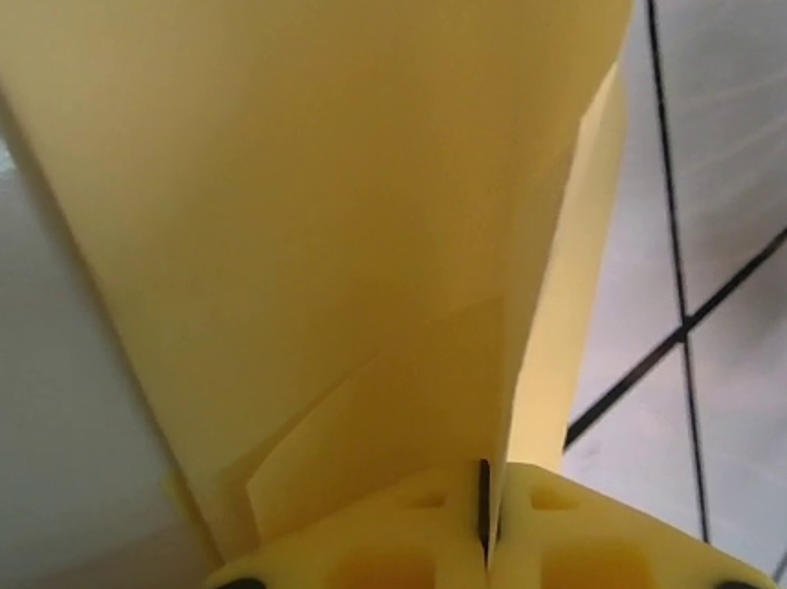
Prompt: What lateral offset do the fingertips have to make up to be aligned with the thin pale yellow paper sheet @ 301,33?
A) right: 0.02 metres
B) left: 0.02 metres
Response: B

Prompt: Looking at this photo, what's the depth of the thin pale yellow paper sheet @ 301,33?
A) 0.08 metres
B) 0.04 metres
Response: A

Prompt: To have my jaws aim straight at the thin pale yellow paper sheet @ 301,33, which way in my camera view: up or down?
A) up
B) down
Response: A

